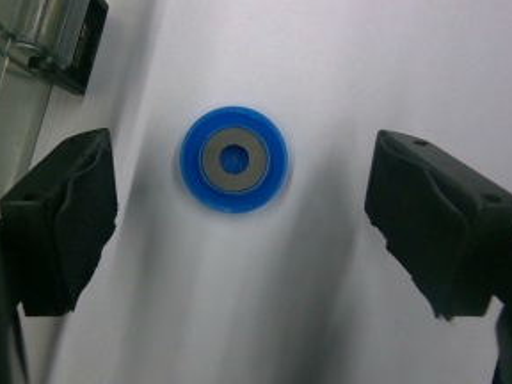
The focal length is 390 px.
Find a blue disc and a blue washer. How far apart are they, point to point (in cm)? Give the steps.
Blue disc: at (233, 152), depth ≈ 10.8 cm
Blue washer: at (233, 201), depth ≈ 10.6 cm
Difference across the image ≈ 1.4 cm
Depth difference = 10.8 − 10.6 = 0.2 cm
Total distance = √(difference across the image² + depth difference²) = √(1.4² + 0.2²) = 1.4 cm
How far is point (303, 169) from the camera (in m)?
0.113
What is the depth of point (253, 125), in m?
0.106
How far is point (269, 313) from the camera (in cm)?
11.2
